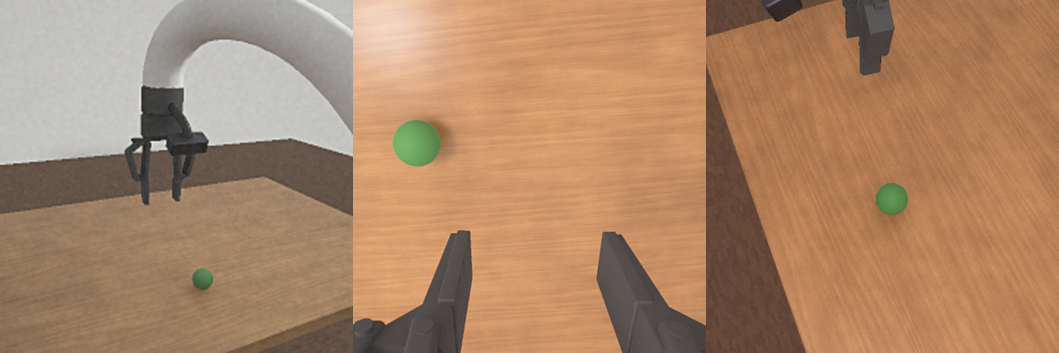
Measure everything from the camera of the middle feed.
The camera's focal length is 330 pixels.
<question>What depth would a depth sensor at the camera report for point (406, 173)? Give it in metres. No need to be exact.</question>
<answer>0.33 m</answer>
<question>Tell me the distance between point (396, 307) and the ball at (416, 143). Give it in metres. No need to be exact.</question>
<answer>0.23 m</answer>
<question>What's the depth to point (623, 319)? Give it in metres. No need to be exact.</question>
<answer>0.10 m</answer>
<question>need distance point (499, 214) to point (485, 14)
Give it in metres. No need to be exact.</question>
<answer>0.19 m</answer>
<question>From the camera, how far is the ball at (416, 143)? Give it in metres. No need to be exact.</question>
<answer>0.28 m</answer>
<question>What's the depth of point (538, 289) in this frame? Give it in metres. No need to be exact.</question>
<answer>0.39 m</answer>
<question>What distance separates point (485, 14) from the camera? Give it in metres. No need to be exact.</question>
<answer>0.28 m</answer>
